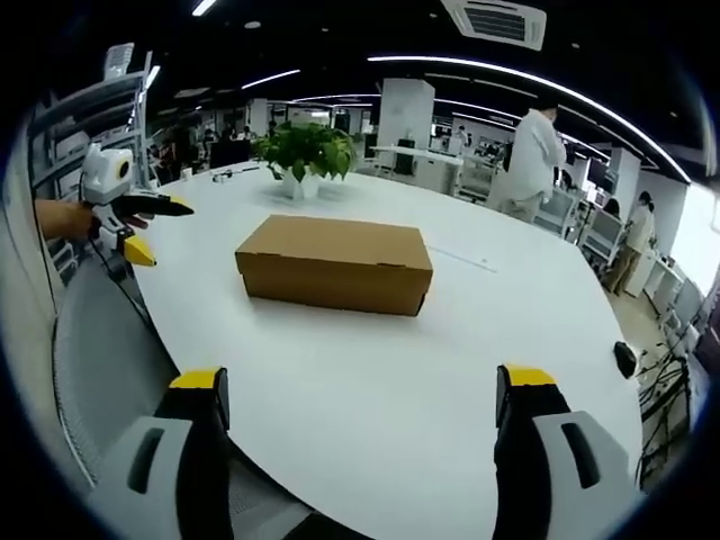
distance from camera to the spot at (x=480, y=298)? (in inches) Answer in a sentence.
From the lens, the spot at (x=480, y=298) is about 17 inches away.
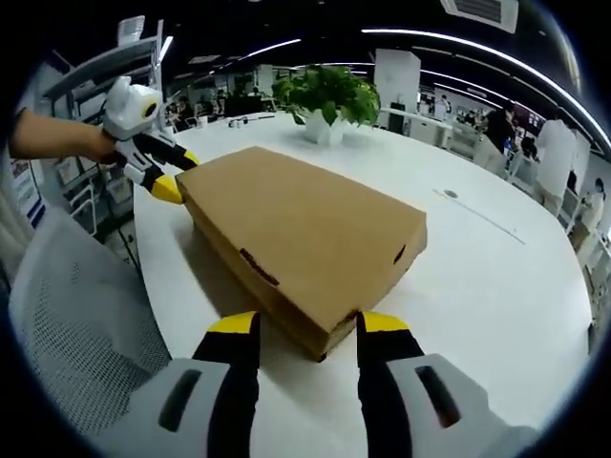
distance from camera to the spot at (x=307, y=72)? (in inches) Answer in a sentence.
From the lens, the spot at (x=307, y=72) is about 19 inches away.
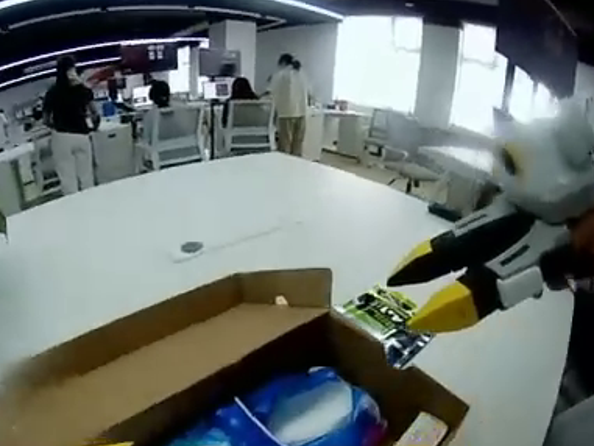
distance from camera to the spot at (x=33, y=81)? (in inches) Answer in a sentence.
From the lens, the spot at (x=33, y=81) is about 170 inches away.
